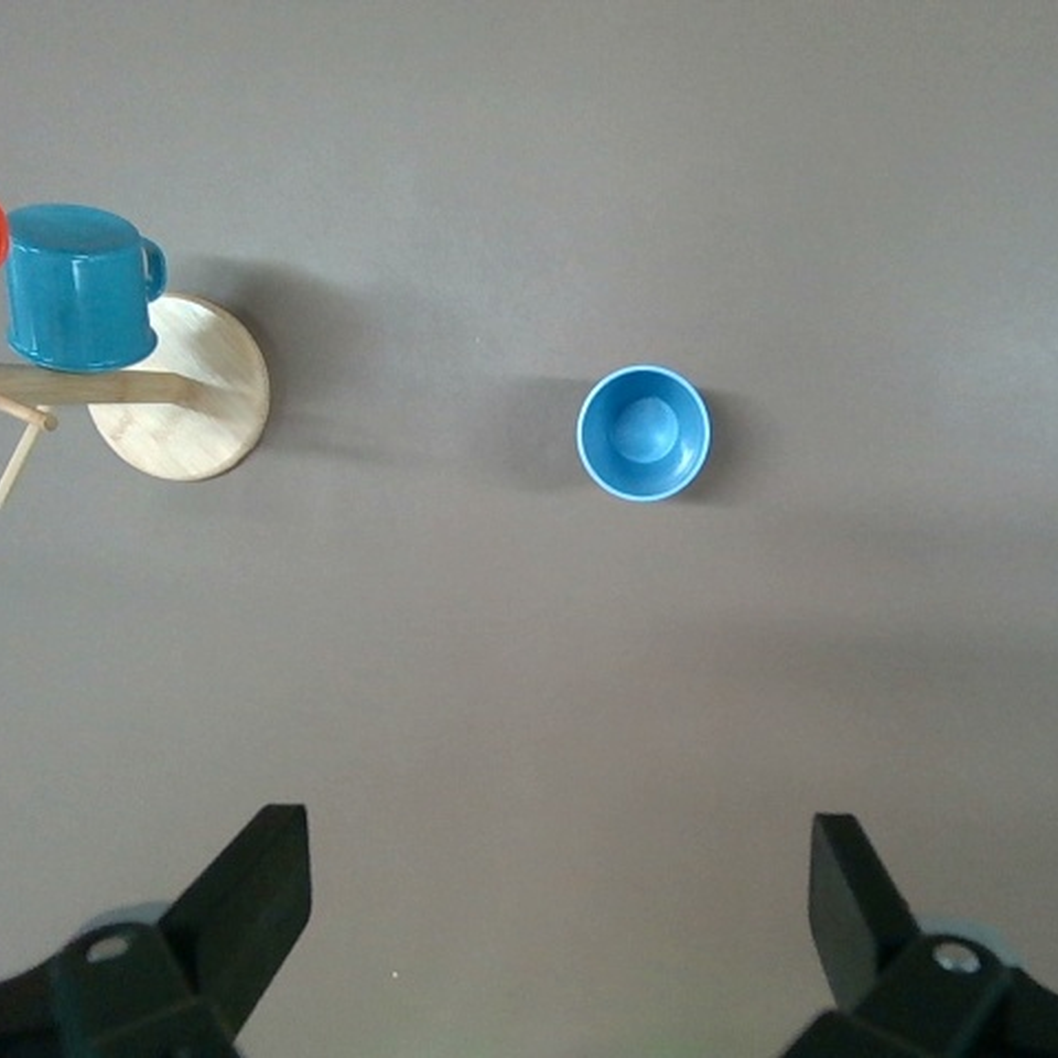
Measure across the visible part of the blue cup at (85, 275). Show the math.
Actual size ≈ 9.1 cm
Opposite edges: (85, 206), (85, 371)
Size in the image = 371 − 206 = 165 px
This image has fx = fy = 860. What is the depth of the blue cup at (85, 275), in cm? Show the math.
Depth = focal length × actual size / size in the image = 860 × 9.1 / 165 = 47.4 cm
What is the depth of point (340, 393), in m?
0.611
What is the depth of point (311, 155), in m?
0.585
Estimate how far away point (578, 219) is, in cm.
58.6
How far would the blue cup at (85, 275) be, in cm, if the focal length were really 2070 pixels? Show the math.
Depth = focal length × actual size / size in the image = 2070 × 9.1 / 165 = 114.2 cm
